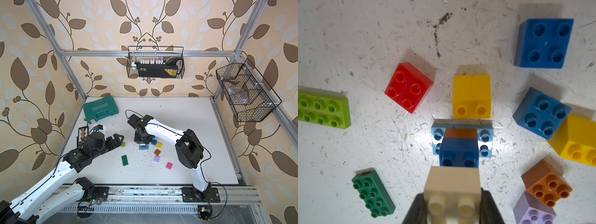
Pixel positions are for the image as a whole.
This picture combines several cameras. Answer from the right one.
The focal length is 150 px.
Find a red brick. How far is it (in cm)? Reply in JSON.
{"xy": [408, 87], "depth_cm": 13.6}
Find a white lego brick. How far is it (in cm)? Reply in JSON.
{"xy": [453, 185], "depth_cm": 7.8}
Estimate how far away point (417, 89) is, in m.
0.136
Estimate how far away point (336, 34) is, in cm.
14.8
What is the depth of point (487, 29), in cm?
13.4
